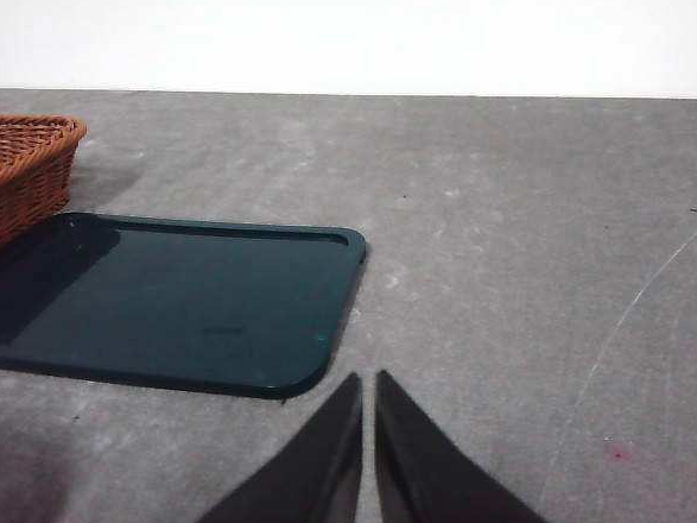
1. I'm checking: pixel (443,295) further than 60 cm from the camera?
No
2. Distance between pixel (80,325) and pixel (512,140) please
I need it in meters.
Somewhere around 0.433 m.
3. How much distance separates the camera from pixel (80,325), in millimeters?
About 334 mm.
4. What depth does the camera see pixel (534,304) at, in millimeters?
Depth: 328 mm.
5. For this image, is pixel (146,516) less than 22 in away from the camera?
Yes
